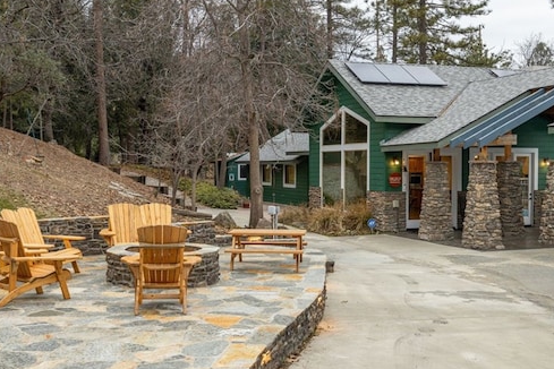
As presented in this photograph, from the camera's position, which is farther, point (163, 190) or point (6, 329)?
point (163, 190)

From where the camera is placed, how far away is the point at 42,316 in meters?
5.70

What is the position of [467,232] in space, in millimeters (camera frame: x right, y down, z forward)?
(4222, 1067, 12869)

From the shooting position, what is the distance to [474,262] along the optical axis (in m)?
11.0

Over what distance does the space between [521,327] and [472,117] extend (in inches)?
334

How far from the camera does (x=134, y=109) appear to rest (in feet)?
82.9

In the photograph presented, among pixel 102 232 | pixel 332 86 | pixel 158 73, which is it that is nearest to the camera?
pixel 102 232

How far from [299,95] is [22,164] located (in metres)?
7.18

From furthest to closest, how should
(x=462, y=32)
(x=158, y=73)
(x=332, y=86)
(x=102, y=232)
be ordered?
(x=462, y=32)
(x=158, y=73)
(x=332, y=86)
(x=102, y=232)

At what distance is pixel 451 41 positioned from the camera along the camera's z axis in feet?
96.5

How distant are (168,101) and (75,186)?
485 centimetres

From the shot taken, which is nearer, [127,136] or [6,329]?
[6,329]

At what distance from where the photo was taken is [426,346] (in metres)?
5.71

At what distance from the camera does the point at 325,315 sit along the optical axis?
706cm

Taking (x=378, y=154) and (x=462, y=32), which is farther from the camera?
(x=462, y=32)

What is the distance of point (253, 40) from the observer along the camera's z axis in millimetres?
17018

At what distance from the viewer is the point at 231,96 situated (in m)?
13.4

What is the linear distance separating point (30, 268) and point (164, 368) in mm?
3123

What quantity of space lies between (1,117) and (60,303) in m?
19.1

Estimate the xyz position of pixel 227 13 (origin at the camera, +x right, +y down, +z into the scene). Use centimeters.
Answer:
(-116, -400, 1335)

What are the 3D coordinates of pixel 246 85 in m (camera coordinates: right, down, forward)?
(-0.71, -2.29, 13.27)

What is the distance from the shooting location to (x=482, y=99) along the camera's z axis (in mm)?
15604

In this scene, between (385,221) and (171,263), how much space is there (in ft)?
34.0
